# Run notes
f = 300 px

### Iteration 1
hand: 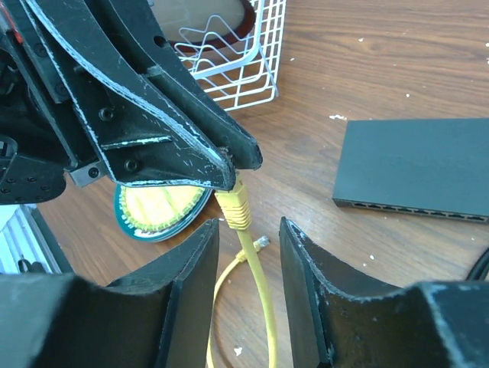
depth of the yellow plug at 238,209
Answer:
5.6 inches.
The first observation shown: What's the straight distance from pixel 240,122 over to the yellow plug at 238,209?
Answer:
13.7 inches.
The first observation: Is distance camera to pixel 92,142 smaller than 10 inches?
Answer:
Yep.

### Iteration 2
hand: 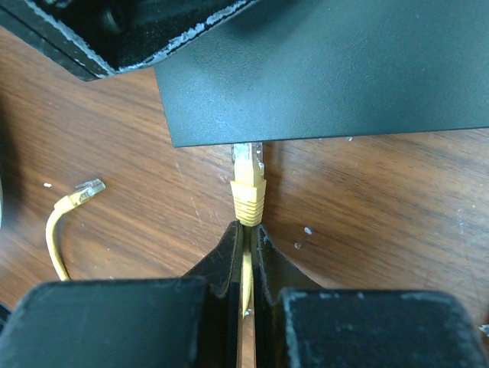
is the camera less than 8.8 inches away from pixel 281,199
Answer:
Yep.

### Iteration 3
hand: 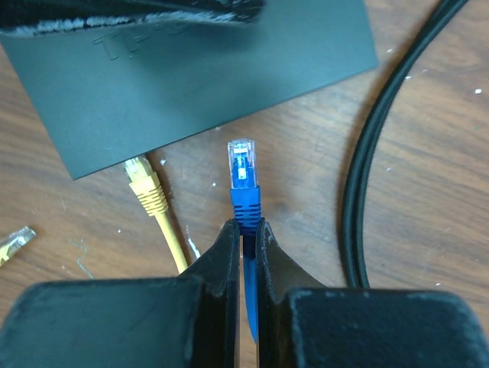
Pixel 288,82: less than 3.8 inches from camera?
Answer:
Nope.
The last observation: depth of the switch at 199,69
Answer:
5.4 inches.
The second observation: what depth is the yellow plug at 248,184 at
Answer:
4.9 inches.
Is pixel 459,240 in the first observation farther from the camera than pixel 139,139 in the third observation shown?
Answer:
Yep.
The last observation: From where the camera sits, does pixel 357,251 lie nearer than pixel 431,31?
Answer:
Nope.
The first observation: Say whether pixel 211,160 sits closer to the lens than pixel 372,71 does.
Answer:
Yep.
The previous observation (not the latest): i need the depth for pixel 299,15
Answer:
3.3 inches.
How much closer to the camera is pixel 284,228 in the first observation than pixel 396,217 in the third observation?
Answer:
2.2 inches.
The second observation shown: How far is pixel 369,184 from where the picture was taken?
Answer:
4.7 inches.
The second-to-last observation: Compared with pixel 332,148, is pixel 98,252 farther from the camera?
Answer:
Yep.
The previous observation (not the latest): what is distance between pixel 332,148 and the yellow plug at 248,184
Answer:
1.4 inches.
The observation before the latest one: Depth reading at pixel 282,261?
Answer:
3.6 inches.
